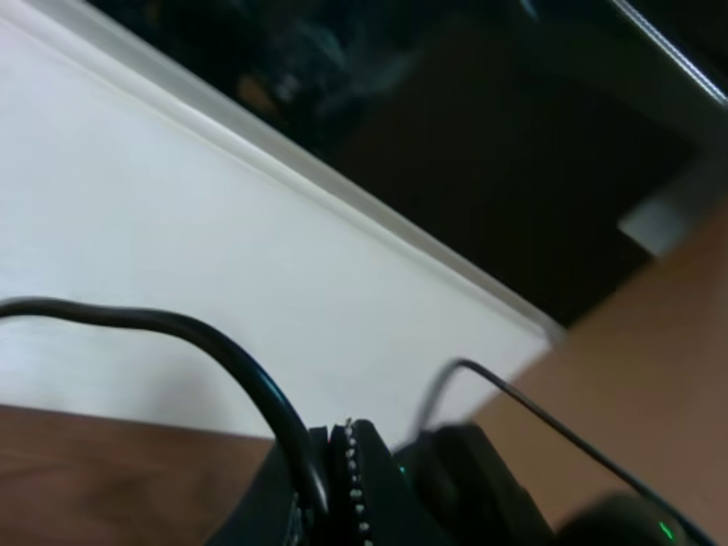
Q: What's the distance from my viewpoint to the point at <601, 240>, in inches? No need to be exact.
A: 34 in
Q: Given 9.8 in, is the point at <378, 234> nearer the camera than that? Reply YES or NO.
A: NO
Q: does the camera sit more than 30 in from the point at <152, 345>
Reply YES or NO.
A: NO
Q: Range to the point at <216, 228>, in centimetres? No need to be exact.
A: 45 cm
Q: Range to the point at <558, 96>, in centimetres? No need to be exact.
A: 71 cm
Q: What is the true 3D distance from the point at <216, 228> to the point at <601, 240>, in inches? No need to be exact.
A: 27 in
